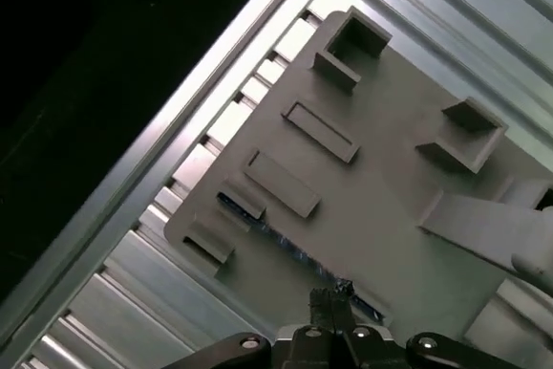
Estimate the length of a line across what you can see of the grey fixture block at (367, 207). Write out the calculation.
Physical size ≈ 21.7 cm
Edges: (250, 116), (487, 300)
Size in pixels = √((487 − 250)² + (300 − 116)²) = 300 px
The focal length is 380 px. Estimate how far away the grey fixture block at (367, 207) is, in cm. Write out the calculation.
Distance = focal length × physical size ÷ size in pixels = 380 × 21.7 ÷ 300 = 27.5 cm
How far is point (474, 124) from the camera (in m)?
0.255
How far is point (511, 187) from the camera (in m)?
0.263
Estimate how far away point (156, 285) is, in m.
0.269
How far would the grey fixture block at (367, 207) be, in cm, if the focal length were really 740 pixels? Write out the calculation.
Distance = focal length × physical size ÷ size in pixels = 740 × 21.7 ÷ 300 = 53.5 cm
